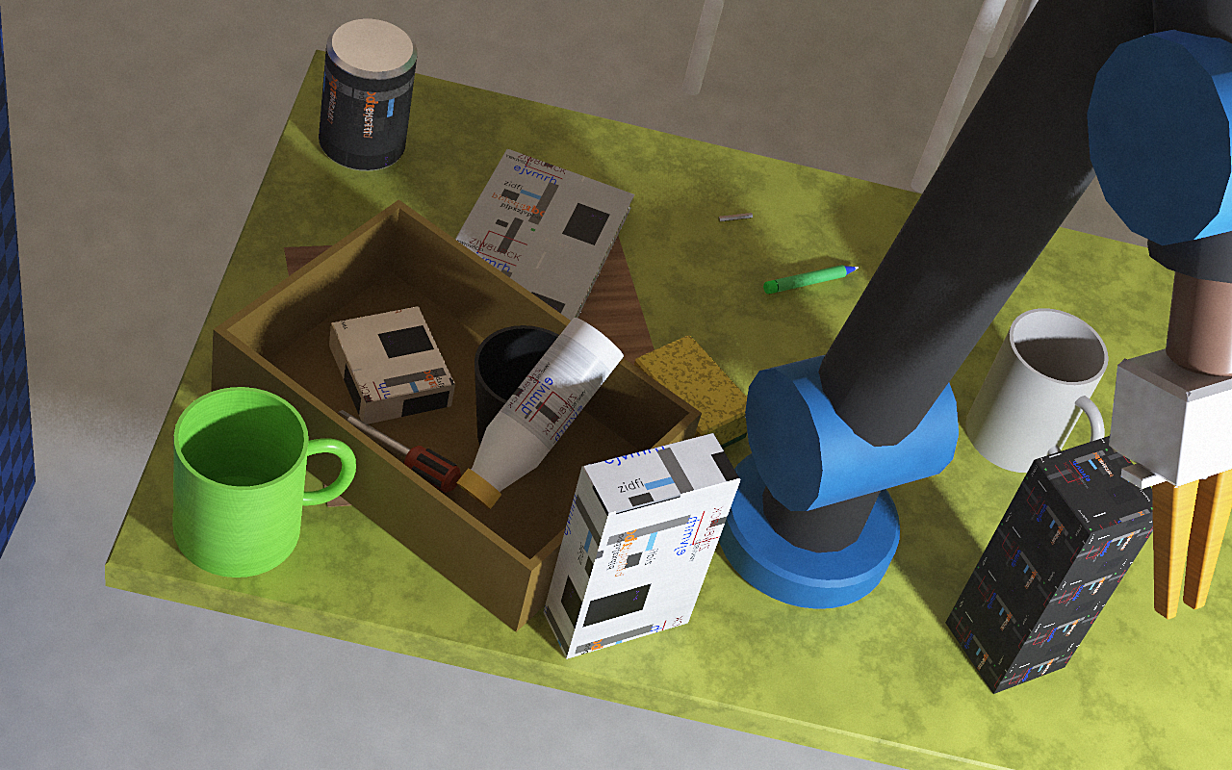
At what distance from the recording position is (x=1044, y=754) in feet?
4.534

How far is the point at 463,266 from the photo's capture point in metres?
1.505

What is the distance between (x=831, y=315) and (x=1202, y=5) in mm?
729

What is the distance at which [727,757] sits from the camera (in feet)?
7.281

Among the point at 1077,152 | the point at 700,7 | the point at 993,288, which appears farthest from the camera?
the point at 700,7

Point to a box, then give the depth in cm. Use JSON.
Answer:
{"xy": [1051, 564], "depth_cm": 130.6}

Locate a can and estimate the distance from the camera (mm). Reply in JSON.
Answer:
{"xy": [367, 94], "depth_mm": 1576}

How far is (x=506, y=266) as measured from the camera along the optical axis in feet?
5.173

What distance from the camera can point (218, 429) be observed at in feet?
4.472

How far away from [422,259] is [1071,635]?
0.573 metres

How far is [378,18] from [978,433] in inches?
65.32

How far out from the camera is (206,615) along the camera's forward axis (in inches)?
87.35

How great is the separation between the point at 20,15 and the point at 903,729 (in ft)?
6.425

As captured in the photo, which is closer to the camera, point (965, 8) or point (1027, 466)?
point (1027, 466)

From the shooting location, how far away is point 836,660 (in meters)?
1.403

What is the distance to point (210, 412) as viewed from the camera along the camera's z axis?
134.3 cm

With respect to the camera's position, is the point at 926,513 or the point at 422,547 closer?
the point at 422,547

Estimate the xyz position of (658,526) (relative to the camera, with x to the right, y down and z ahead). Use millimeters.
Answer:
(28, 93, 1274)

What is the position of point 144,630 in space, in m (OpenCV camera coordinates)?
(-0.532, 0.277, 2.191)
